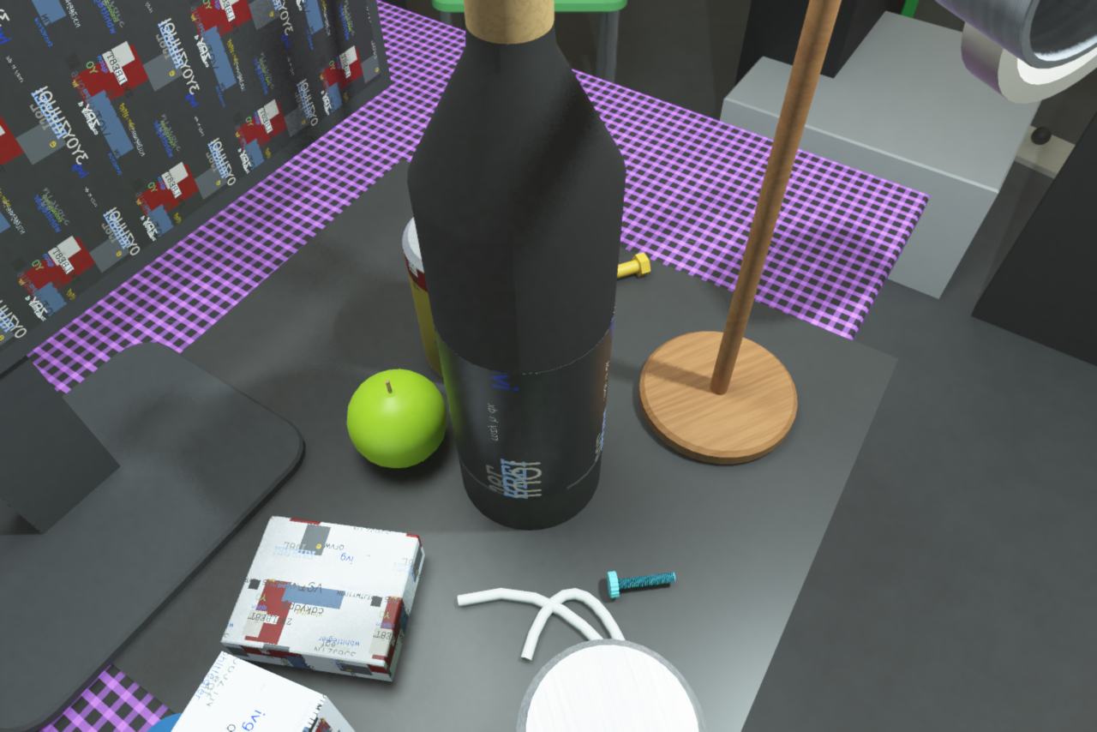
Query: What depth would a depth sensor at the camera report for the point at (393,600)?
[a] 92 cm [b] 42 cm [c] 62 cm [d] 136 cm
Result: [b] 42 cm
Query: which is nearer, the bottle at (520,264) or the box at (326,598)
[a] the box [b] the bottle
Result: [b] the bottle
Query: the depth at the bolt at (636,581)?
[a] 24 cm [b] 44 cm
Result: [b] 44 cm
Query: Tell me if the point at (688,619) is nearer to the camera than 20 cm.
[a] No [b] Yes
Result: [a] No
